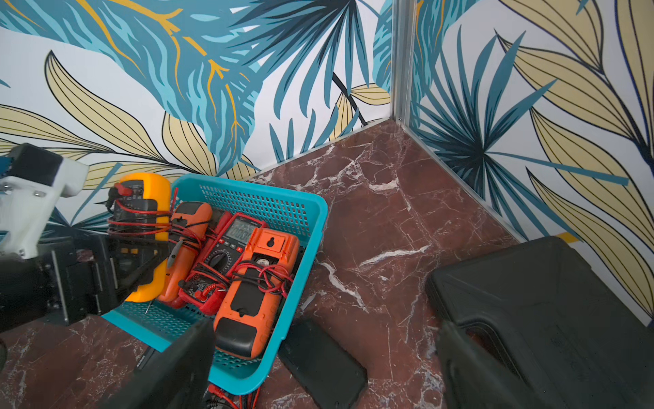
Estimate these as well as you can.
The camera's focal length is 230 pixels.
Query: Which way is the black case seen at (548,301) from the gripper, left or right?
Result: right
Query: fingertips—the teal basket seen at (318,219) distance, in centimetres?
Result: 26.7
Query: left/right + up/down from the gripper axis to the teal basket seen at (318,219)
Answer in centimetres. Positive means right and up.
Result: (-0.7, -9.7)
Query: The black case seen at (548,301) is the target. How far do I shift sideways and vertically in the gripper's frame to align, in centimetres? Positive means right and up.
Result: (27.1, -13.5)
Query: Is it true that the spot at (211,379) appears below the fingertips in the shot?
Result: yes
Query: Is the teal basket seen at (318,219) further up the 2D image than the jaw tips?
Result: yes
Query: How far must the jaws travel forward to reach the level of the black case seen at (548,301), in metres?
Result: 0.136
